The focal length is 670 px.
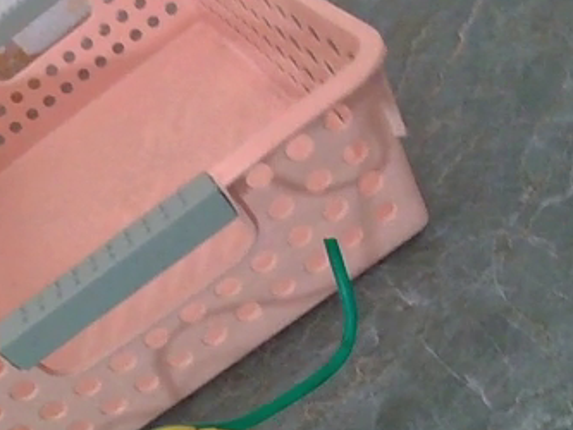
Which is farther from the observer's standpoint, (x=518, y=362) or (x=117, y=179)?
(x=117, y=179)

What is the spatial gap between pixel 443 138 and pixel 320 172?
91 mm

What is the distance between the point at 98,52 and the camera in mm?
434

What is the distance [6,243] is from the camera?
37.8cm

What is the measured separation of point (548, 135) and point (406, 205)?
0.063m

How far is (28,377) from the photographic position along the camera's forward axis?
0.663 feet

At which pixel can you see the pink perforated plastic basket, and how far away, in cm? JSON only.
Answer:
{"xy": [140, 229], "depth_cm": 18.8}

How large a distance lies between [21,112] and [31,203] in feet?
0.246

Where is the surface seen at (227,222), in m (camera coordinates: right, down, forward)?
(-0.017, 0.002, 0.193)

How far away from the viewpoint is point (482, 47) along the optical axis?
0.308 meters

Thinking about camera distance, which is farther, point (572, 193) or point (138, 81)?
point (138, 81)

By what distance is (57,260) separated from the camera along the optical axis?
343mm

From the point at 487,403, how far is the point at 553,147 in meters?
0.101

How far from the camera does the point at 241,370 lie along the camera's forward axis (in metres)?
0.252

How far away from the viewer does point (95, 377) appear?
0.218m

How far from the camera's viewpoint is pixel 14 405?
207 mm

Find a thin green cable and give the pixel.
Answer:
(346, 336)

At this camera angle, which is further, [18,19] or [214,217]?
[18,19]

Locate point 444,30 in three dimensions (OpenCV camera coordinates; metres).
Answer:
(0.073, -0.087, 0.328)
